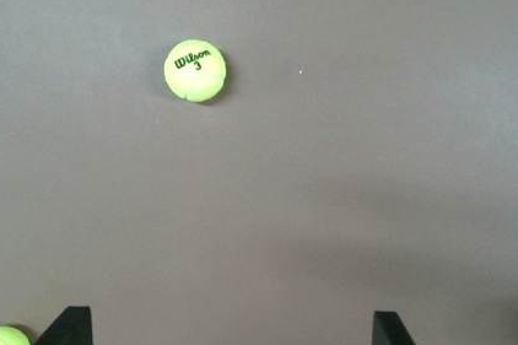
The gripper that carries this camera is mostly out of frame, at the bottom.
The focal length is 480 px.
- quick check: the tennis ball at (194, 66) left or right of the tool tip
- That's left.
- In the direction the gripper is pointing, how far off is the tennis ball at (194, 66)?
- 0.358 meters forward.
